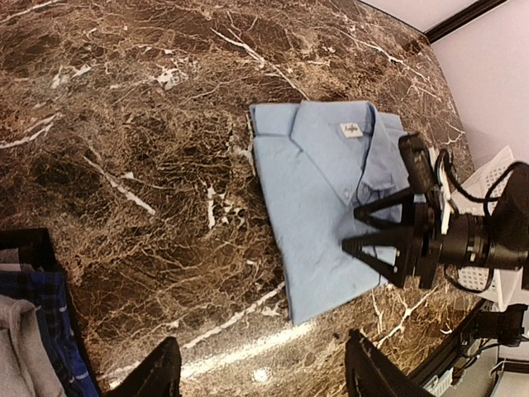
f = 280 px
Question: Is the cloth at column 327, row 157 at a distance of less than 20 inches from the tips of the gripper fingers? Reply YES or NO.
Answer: YES

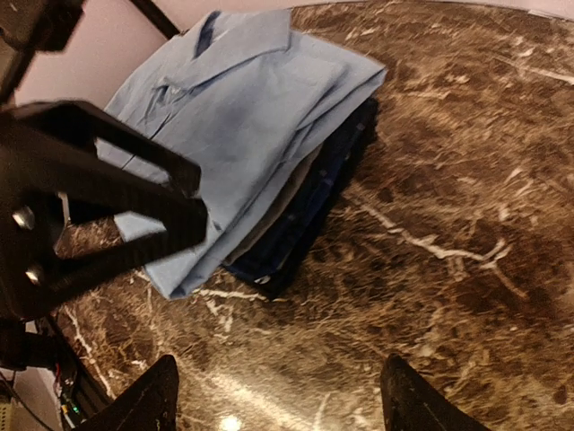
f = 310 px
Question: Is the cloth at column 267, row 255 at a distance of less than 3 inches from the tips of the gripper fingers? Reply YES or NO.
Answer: NO

